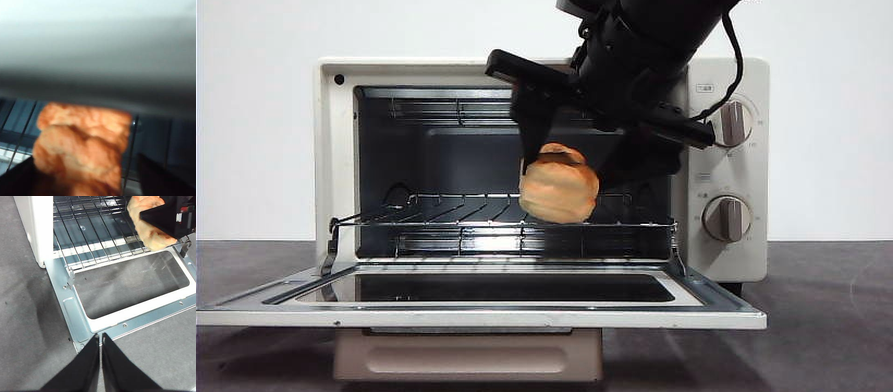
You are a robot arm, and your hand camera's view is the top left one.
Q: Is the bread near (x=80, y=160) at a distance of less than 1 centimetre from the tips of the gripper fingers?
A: no
